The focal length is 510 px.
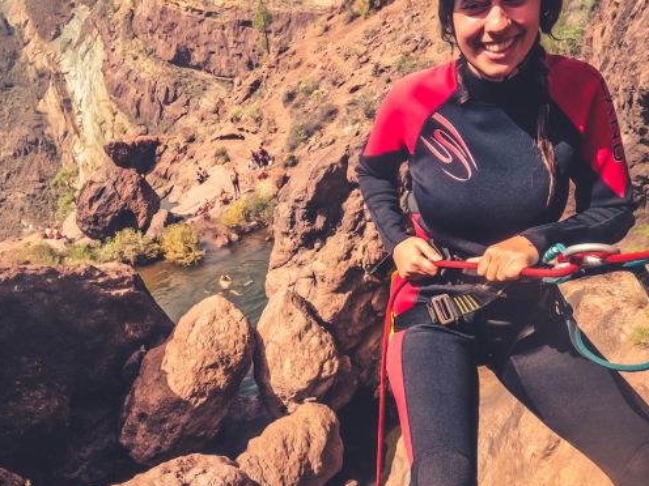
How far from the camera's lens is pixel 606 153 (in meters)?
2.93

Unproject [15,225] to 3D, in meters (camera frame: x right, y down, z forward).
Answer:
(-39.17, -2.04, 66.02)

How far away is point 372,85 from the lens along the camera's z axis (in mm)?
35918

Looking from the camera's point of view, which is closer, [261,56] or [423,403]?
[423,403]

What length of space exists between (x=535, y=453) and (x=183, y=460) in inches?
154

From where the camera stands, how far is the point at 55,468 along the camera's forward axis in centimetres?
754

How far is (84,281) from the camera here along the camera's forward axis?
8836 mm

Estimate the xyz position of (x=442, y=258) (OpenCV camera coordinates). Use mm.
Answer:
(774, 105, 3256)

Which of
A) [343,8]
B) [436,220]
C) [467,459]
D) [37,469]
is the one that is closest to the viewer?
[467,459]

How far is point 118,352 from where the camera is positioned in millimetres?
8816

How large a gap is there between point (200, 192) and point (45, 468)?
2762 centimetres

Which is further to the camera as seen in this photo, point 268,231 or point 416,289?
point 268,231

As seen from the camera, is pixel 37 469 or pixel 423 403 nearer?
pixel 423 403

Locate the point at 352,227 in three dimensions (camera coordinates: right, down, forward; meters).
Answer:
(0.60, -0.29, 10.47)

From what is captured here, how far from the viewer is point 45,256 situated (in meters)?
22.2

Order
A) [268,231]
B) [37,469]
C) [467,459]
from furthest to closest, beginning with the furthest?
[268,231] > [37,469] > [467,459]

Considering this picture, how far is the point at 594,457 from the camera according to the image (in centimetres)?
279

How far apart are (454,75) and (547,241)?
121 centimetres

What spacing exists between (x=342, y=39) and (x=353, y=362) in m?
43.6

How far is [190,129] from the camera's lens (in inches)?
2113

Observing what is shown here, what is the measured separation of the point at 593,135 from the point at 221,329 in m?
6.61

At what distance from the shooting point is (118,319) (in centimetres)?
891

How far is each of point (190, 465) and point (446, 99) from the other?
4.95 meters
